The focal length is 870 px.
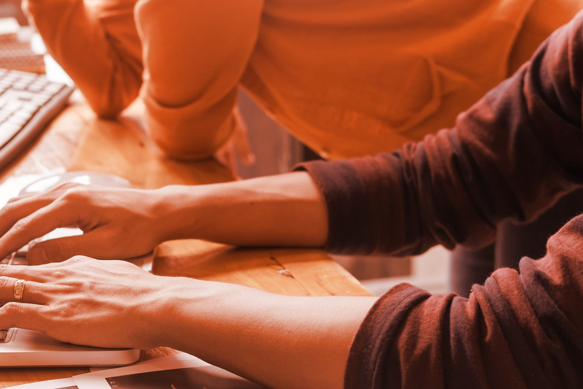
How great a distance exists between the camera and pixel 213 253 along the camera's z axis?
38.7 inches

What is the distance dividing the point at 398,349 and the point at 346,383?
5 cm

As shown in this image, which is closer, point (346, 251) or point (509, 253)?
point (346, 251)

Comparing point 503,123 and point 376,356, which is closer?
point 376,356

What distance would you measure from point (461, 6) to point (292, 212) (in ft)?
1.70

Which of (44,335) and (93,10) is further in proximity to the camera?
(93,10)

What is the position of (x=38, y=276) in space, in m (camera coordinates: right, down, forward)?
(-0.23, 0.07, 0.76)

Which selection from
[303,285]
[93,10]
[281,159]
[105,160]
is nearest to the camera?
[303,285]

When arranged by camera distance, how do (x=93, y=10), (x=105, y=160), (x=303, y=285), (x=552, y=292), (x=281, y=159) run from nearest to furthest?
(x=552, y=292) < (x=303, y=285) < (x=105, y=160) < (x=93, y=10) < (x=281, y=159)

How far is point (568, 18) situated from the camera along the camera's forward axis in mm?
1347

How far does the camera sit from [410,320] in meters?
0.67

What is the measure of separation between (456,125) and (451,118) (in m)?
0.27

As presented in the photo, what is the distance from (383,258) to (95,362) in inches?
73.0

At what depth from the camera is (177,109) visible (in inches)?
48.4

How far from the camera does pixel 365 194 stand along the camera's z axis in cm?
102

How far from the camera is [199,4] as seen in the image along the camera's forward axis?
3.86ft

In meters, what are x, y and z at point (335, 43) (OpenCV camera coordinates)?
(0.07, -0.23, 1.33)

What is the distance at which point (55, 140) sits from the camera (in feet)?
4.34

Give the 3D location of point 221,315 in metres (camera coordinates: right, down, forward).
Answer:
(-0.06, 0.10, 0.71)

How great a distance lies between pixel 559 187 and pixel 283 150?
1300 millimetres

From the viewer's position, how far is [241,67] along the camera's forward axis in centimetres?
128

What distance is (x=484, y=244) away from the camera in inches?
42.4

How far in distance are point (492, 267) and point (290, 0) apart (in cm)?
63
